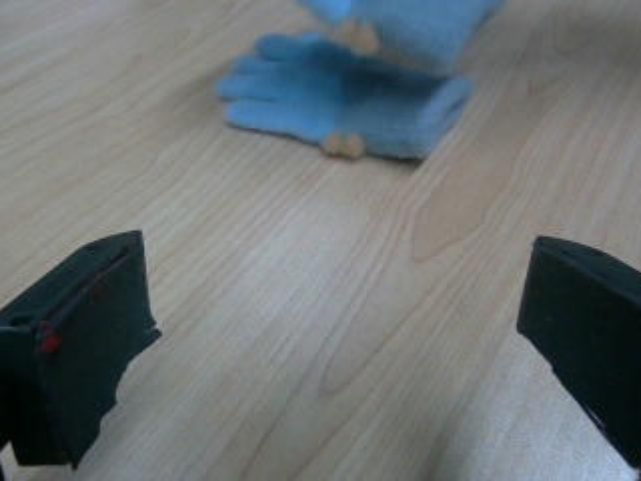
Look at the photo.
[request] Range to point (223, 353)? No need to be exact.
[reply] 5 in
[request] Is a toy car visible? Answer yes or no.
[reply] No
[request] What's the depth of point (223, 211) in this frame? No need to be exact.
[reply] 7 in
